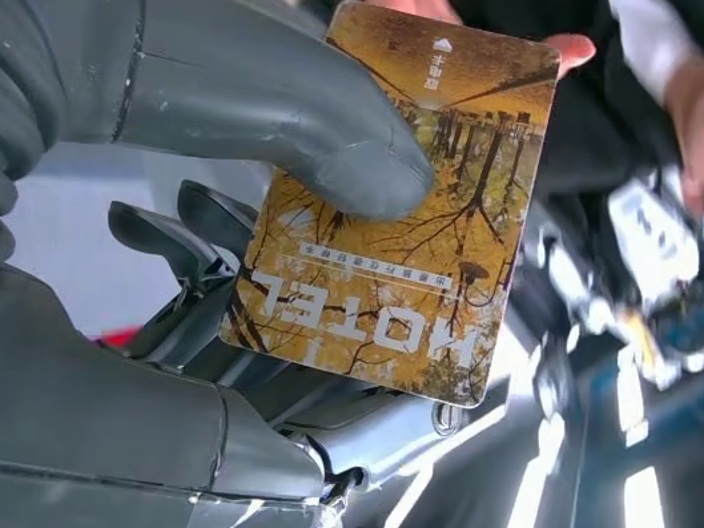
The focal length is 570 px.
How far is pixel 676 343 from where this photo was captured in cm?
190.9

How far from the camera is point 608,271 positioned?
6.247 feet

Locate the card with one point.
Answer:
(418, 232)

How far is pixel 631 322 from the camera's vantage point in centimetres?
192.1

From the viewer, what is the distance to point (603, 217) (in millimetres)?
1867

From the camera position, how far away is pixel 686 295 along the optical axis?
1939 millimetres

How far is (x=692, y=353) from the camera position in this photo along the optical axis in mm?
1879

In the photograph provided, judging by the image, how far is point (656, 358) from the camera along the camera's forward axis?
1944mm
